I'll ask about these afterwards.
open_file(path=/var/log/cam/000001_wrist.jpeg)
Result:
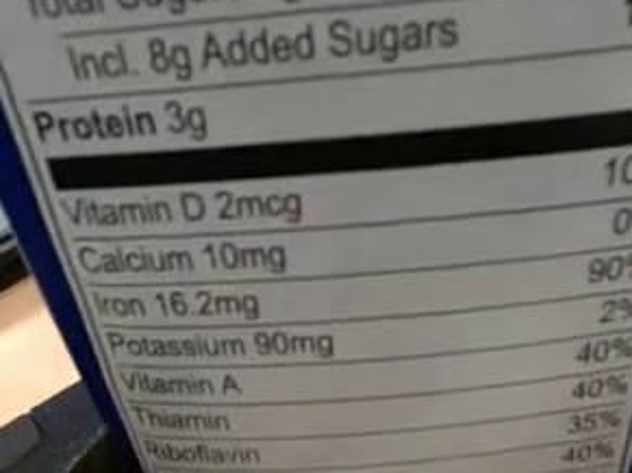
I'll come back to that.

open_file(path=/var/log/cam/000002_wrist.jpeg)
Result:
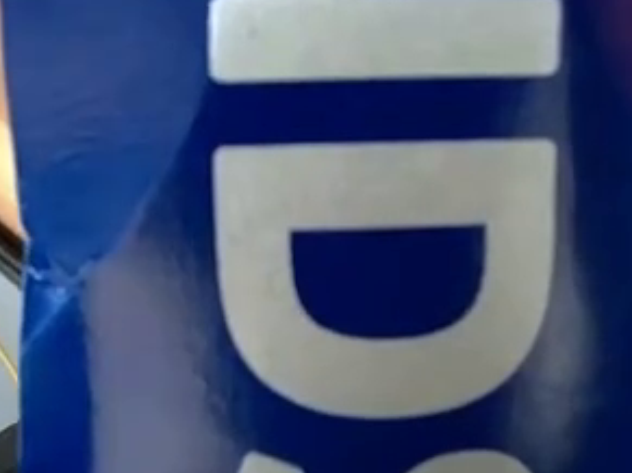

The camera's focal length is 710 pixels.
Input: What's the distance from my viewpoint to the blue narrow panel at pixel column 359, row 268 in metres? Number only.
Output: 0.057
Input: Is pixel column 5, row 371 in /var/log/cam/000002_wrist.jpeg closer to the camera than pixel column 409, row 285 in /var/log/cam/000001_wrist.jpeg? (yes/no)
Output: no
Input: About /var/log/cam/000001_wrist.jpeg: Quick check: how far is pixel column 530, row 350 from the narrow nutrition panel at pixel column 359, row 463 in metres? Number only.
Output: 0.020
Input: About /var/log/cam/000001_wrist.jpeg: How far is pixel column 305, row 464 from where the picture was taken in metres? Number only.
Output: 0.068
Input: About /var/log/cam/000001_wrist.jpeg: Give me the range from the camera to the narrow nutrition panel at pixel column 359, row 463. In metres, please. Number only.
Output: 0.068
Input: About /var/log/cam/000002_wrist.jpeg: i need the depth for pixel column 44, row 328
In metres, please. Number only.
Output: 0.058
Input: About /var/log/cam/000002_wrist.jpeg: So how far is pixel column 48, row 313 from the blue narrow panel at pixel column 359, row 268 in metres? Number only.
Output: 0.026
